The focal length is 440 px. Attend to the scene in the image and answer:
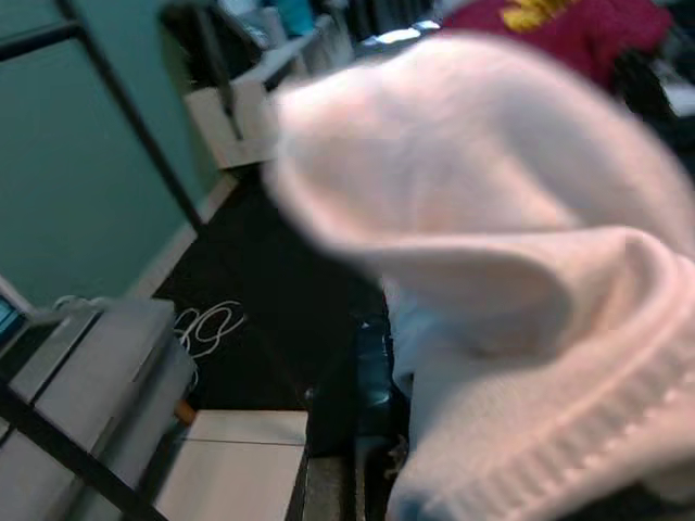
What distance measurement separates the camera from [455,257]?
72 millimetres

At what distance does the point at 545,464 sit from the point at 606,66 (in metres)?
1.152

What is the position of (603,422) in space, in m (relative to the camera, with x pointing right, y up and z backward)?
(0.040, -0.026, -0.069)

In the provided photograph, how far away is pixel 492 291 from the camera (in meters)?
0.075

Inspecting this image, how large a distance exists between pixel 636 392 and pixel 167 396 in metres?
1.014

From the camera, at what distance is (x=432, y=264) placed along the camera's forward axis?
0.252 ft

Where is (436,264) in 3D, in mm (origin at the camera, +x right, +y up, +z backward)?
(15, -2, -76)

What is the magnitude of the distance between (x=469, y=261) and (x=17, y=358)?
1.043m

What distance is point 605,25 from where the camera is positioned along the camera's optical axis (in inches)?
39.62

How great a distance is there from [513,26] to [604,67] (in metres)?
0.303

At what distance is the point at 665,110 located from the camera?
95.5cm

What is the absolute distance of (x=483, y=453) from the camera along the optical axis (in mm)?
72

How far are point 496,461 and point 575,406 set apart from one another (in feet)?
0.050

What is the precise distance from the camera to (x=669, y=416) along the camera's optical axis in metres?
0.068

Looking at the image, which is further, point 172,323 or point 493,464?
point 172,323

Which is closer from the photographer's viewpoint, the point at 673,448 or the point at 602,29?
the point at 673,448

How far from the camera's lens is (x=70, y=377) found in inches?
31.37

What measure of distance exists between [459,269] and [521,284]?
0.010 metres

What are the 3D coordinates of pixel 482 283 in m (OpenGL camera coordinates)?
(0.023, -0.005, -0.075)

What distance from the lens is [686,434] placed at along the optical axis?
0.219 ft

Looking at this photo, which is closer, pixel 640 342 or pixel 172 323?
pixel 640 342
